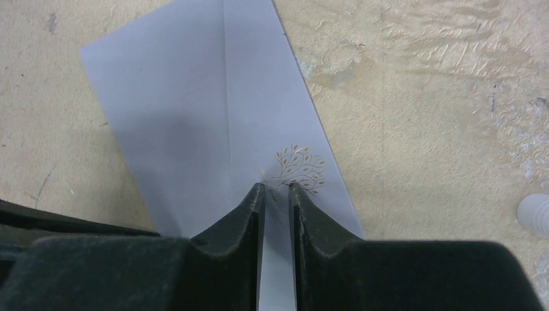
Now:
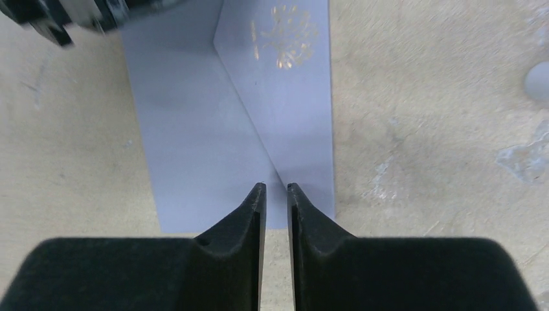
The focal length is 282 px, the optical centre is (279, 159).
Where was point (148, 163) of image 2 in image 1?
hidden
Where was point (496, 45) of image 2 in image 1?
[483, 175]
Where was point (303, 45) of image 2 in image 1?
[290, 170]
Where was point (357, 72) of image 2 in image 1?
[343, 196]
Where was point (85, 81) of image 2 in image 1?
[83, 192]
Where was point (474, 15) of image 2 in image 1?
[458, 147]
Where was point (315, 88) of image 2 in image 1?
hidden
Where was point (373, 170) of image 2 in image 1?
hidden
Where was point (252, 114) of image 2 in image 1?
hidden
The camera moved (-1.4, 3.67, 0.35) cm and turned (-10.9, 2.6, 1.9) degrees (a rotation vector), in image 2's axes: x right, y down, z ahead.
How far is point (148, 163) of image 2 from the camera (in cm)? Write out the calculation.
Match in image 1: hidden, so can't triangulate
Depth by eye ≈ 17.0 cm
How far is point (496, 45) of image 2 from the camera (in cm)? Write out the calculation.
Match in image 1: (483, 175)
Lens distortion: small
With the camera's turn undone = (483, 175) rotated by (10.9, -2.6, -1.9) degrees = (465, 115)
Disparity in y = 115 - 45 = 70 px
Pixels from centre = 115 - 159 = -44 px
Depth = (focal length * move down - pixels from centre * move ahead) / disparity = (282 * 3.67 - (-44) * 0.35) / 70 = (1034.94 - (-15.4)) / 70 = 1050.34 / 70 = 15.0 cm
